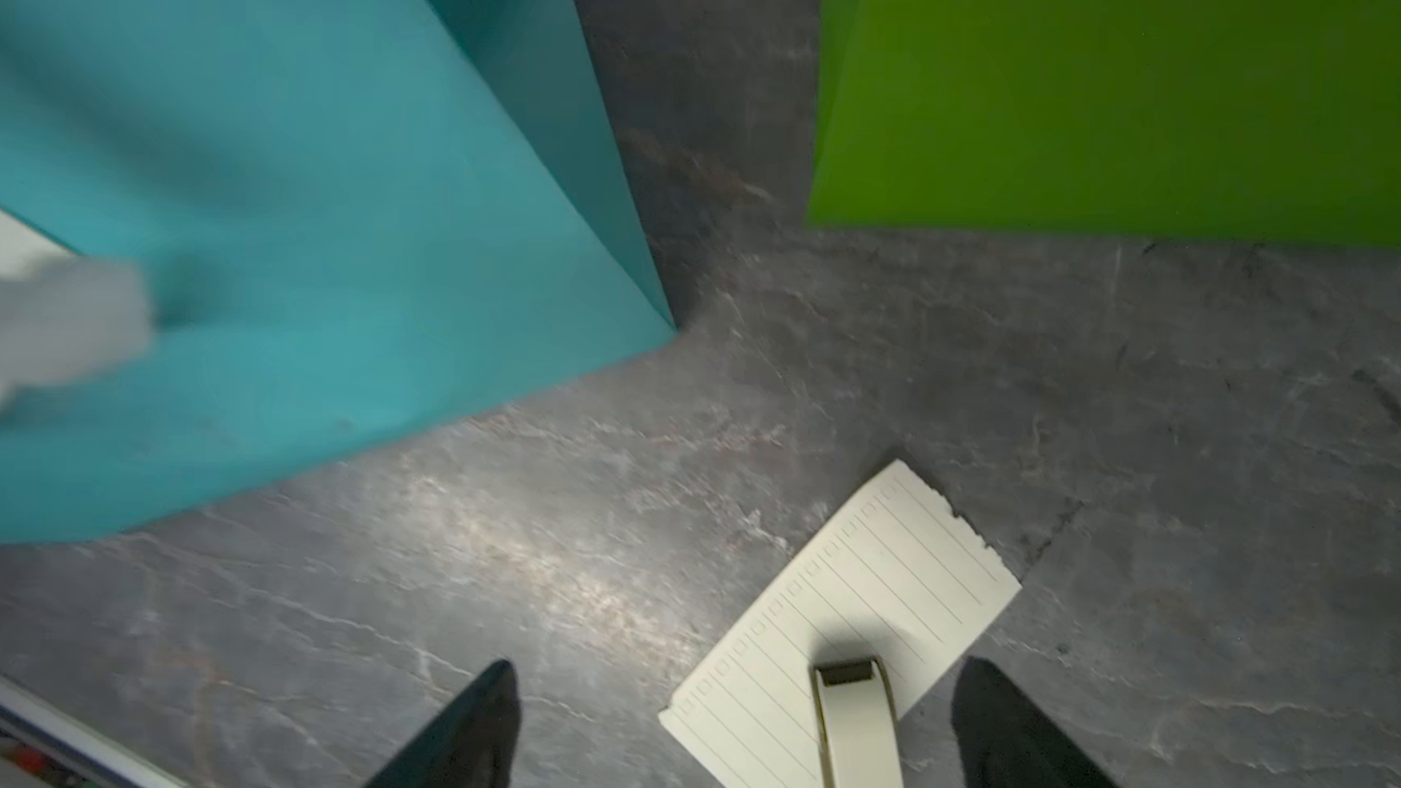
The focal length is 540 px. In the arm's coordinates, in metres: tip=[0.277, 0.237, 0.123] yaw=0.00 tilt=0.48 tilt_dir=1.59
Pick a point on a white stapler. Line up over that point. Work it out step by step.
White stapler: pixel (864, 745)
Where the gripper would land: (741, 534)
Error right in the picture ~ 0.042 m
Error up in the picture ~ -0.061 m
Picture right, in the arm's axes = (cos(yaw), sin(yaw)) = (cos(0.00), sin(0.00)) = (1.000, 0.000)
Picture up, in the arm's axes = (-sin(yaw), cos(yaw)) = (0.000, 1.000)
Move = error right * picture right + error up * picture up = 0.042 * (1.000, 0.000) + (-0.061) * (0.000, 1.000) = (0.042, -0.061) m
Goal = tip + move = (0.277, 0.237) + (0.042, -0.061) = (0.319, 0.176) m
Distance to move = sqrt(0.042**2 + (-0.061)**2) = 0.074 m
Lined up to begin with (within 0.02 m)? 0.074 >= 0.02, so no
